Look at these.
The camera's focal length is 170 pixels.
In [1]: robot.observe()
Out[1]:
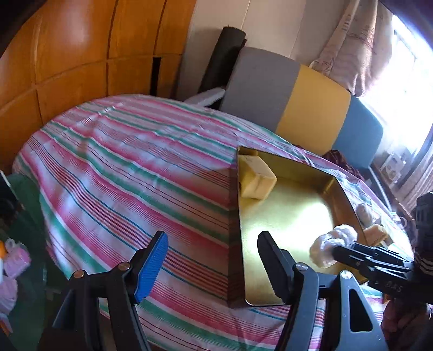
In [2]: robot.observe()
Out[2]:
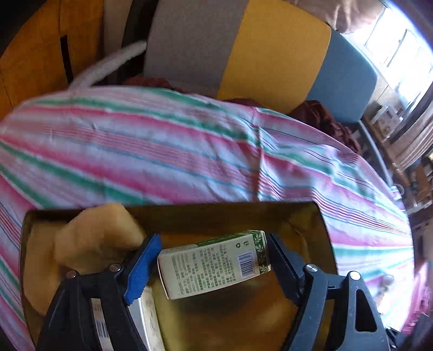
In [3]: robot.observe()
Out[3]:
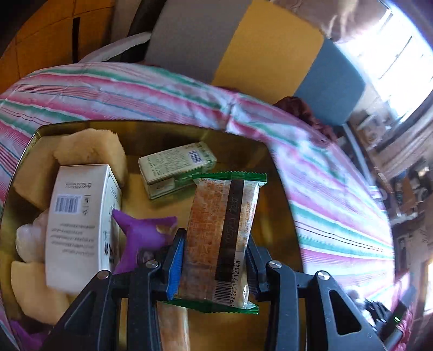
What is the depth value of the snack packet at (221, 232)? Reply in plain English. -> Close to 9.9 cm.
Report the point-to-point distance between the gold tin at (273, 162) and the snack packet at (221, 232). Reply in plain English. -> Around 10.8 cm.
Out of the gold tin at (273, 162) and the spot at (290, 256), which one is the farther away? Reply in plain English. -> The farther one is the gold tin at (273, 162).
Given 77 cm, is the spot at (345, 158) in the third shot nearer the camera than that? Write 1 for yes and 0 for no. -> 1
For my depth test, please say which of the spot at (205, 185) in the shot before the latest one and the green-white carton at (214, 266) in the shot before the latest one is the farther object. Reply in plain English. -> The spot at (205, 185) in the shot before the latest one.
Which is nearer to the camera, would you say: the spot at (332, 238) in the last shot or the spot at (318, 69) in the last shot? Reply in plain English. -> The spot at (332, 238) in the last shot is the nearer one.
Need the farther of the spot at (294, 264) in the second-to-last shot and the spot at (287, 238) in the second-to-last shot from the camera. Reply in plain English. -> The farther one is the spot at (287, 238) in the second-to-last shot.
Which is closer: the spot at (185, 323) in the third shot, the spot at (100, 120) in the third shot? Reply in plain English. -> The spot at (185, 323) in the third shot, I think.
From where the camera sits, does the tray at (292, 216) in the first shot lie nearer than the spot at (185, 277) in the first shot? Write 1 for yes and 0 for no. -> 0
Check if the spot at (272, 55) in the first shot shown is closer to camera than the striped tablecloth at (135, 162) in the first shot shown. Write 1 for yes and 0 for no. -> 0
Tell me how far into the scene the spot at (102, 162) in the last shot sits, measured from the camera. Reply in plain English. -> That's 10.7 cm.
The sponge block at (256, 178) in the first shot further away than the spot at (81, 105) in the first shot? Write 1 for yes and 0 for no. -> 0
